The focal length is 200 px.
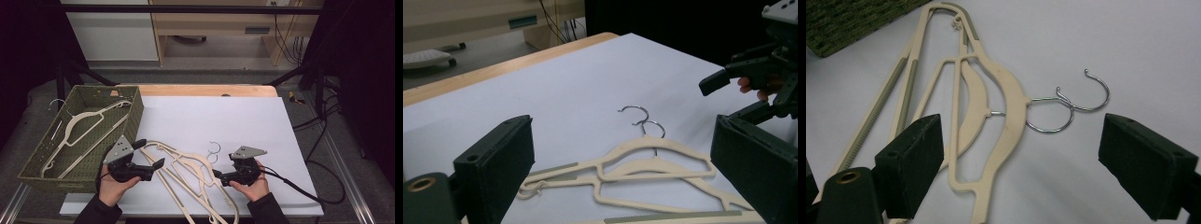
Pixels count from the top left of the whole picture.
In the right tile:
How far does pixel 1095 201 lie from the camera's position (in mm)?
145

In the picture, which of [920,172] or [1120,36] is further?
[1120,36]

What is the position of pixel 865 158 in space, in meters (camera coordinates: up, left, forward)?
(-0.043, 0.128, 0.186)

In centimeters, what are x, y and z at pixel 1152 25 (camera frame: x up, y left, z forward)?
(10.4, -18.0, 24.3)

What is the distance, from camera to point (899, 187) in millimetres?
64

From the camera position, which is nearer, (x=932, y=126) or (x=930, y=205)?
(x=932, y=126)

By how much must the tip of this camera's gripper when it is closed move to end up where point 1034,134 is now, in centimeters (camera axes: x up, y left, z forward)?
(-1.4, -1.9, 6.8)

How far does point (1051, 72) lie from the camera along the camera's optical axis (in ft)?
0.722

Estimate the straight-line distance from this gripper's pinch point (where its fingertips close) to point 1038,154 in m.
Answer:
0.067

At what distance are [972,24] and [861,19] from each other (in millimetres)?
161

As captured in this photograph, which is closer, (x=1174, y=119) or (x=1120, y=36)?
(x=1174, y=119)

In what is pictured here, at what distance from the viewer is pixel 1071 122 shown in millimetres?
183

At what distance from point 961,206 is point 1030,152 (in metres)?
0.069

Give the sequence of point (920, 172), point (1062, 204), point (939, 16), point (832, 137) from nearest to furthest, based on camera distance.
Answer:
point (920, 172) < point (1062, 204) < point (832, 137) < point (939, 16)

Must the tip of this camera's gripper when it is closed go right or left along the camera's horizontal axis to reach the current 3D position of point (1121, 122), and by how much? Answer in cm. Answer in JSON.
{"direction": "right", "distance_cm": 4.2}

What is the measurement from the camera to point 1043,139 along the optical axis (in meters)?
0.176

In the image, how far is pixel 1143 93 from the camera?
0.627ft

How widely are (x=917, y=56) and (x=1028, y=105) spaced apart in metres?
0.155

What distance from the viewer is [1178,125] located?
0.554ft

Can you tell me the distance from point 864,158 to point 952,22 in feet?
0.690

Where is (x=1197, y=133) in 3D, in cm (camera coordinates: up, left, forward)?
(-1.7, -15.8, 16.3)

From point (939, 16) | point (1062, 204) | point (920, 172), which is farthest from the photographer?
point (939, 16)

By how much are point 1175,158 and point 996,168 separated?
0.400 feet

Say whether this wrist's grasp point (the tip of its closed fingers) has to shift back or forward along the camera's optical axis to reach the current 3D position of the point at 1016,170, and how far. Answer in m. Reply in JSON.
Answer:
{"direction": "forward", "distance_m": 0.052}

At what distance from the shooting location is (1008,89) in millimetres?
209

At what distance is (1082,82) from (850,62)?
0.979 ft

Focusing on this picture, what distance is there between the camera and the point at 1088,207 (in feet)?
0.468
